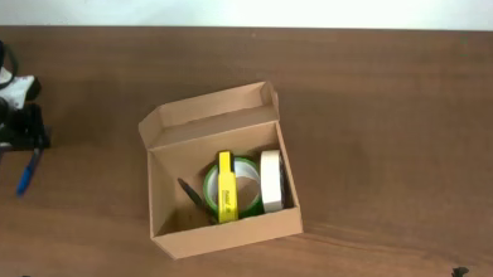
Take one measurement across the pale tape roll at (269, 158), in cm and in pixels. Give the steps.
Actual span ≈ 8.1 cm
Opposite edges: (269, 151), (273, 211)
Span in the image = √((273 - 269)² + (211 - 151)²) = 60 px
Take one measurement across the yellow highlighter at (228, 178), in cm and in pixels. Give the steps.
Actual span ≈ 10.0 cm
Opposite edges: (228, 151), (228, 220)
Span in the image = 220 - 151 = 69 px
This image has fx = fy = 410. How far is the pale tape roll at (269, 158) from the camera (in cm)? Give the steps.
Depth = focal length · actual span / span in the image = 410 · 8.1 / 60 = 55.4 cm
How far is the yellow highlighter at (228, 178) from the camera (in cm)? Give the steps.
Depth = focal length · actual span / span in the image = 410 · 10.0 / 69 = 59.4 cm
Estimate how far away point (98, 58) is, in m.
0.85
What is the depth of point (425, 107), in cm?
66.2
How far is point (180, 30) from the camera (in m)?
0.85
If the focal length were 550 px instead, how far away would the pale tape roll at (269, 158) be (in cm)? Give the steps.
Depth = focal length · actual span / span in the image = 550 · 8.1 / 60 = 74.2 cm
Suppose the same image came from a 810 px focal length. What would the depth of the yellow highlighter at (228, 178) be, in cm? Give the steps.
Depth = focal length · actual span / span in the image = 810 · 10.0 / 69 = 117.4 cm
